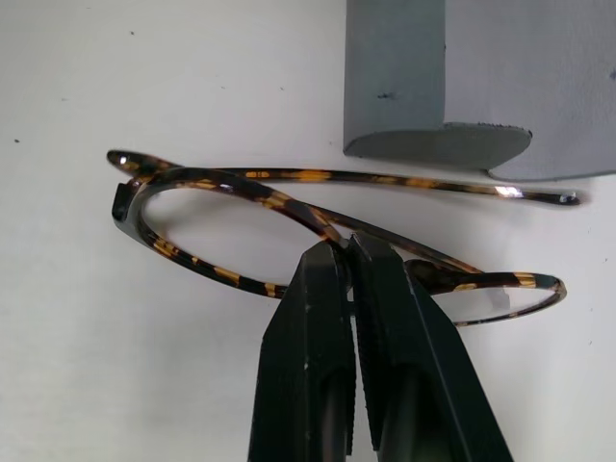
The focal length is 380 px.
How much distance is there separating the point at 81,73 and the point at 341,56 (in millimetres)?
76

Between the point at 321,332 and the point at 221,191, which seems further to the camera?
the point at 221,191

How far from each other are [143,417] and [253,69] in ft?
0.328

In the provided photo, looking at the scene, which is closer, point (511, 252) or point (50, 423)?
point (50, 423)

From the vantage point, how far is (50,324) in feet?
0.297

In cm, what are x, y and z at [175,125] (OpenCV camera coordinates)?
(-3.5, -2.9, 10.3)

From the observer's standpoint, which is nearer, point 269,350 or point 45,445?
point 269,350

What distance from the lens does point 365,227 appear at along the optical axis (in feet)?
0.384

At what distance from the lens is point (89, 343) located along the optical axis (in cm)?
9.3

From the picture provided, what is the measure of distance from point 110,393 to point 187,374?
1.9 centimetres

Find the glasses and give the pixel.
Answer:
(193,260)

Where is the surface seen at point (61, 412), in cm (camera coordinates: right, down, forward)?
(-5.8, 4.3, 9.0)

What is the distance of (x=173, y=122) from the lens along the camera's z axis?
4.05 inches

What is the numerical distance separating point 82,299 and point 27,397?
2.4cm

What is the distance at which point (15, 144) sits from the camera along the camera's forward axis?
0.091m

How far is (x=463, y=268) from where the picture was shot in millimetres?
127

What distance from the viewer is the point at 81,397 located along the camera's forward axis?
3.59 inches

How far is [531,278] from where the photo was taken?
0.108m
